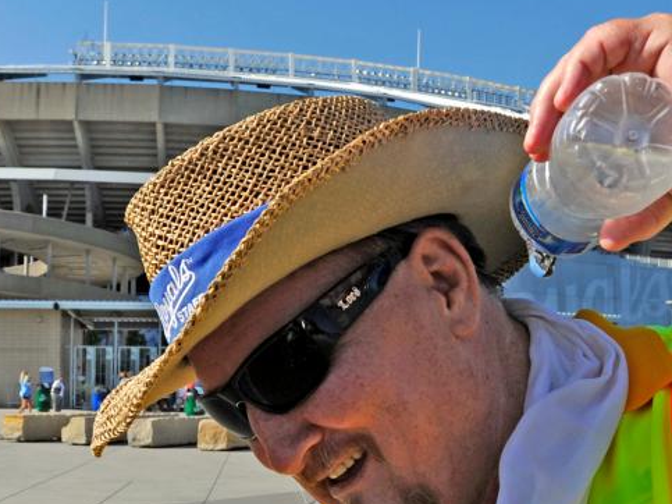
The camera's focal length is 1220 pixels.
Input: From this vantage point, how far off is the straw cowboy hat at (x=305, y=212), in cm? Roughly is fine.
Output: 71 cm
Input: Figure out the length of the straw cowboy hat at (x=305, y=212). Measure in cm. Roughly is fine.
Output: 32 cm
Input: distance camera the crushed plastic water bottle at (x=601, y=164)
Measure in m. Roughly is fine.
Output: 0.75 m
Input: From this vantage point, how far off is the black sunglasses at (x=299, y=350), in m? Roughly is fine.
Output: 0.75 m
